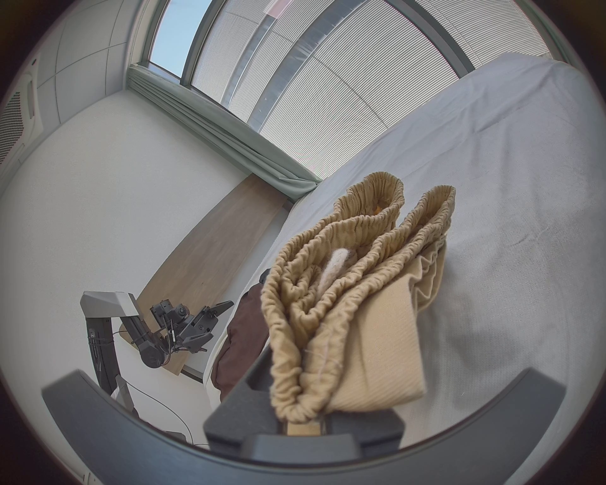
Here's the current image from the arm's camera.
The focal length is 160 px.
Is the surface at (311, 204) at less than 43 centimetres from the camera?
no
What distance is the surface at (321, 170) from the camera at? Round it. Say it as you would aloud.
one hundred twenty-two centimetres
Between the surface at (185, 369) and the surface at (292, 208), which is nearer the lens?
the surface at (185, 369)
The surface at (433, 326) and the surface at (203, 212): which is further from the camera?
the surface at (203, 212)
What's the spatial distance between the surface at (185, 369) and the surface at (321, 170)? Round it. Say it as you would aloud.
one hundred fifty-eight centimetres
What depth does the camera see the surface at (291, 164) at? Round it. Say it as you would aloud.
one hundred eighteen centimetres
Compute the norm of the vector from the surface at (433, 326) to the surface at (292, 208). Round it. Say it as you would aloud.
one hundred thirty-one centimetres
